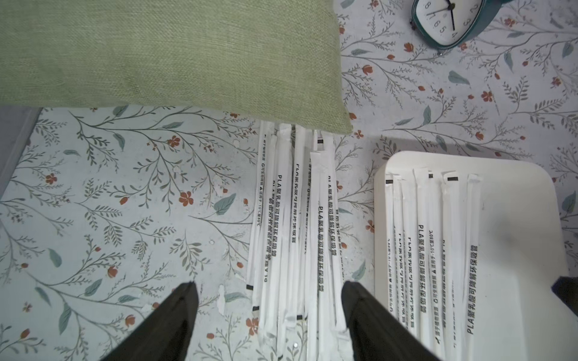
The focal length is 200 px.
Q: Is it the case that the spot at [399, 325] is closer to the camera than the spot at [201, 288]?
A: yep
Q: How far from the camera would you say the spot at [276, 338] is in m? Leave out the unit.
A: 0.214
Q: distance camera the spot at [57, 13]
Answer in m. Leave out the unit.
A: 0.156
